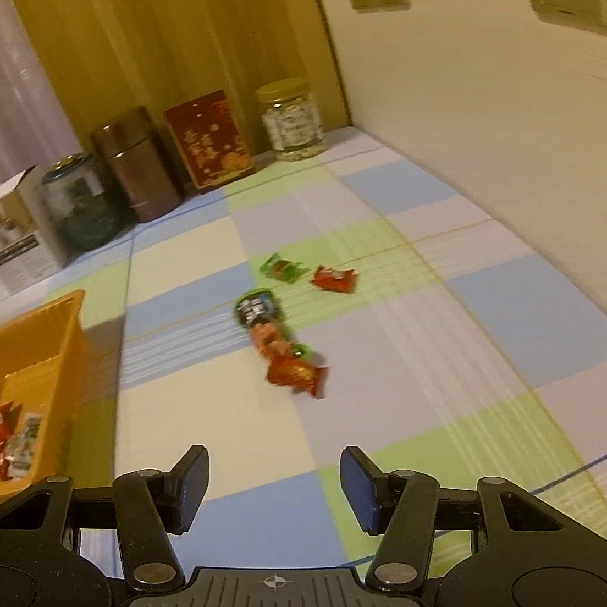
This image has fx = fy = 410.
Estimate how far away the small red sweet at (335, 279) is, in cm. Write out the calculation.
Actual size ≈ 4.3 cm
Endpoints: (313, 277), (355, 282)
Apparent size = sqrt((355 - 313)^2 + (282 - 277)^2) = 42 px
Depth = focal length * actual size / apparent size = 410 * 4.3 / 42 = 42.0 cm
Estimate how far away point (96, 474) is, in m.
0.340
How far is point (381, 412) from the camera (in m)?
0.302
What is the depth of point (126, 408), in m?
0.385
